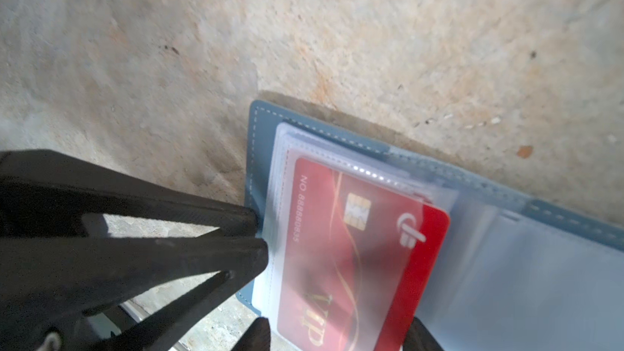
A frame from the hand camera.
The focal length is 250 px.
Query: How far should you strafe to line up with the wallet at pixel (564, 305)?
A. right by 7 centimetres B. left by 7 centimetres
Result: A
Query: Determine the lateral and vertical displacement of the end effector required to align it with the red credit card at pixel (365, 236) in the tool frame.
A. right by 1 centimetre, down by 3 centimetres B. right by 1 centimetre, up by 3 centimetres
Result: B
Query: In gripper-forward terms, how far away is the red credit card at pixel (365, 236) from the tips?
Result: 1 centimetre
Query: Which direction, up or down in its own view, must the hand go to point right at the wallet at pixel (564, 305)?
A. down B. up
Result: B
